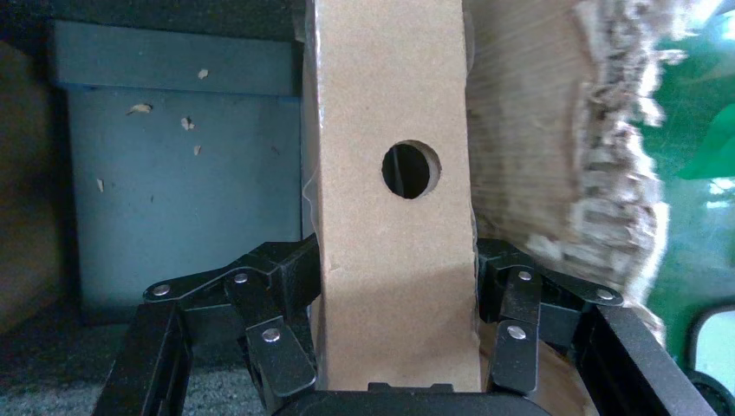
Query: In this picture, how far from the camera is the box at (390, 104), in cm?
Result: 11.9
Query: What depth does the camera see the spot at pixel (135, 262) at, in cm?
Result: 28.8
Query: Which one is less deep in the scene, the spot at pixel (393, 29) or the spot at pixel (101, 81)?
Result: spot at pixel (393, 29)
Query: From where this photo was taken, how far away is the spot at pixel (289, 230), in cm?
Result: 31.4
Query: How far apart are the spot at pixel (393, 29) and the box at (390, 104) in real space, point to point, in cm?
Result: 2.4
Query: Need to know if the spot at pixel (124, 83) is further from the camera than the spot at pixel (236, 248). (Y/N)
Result: N.
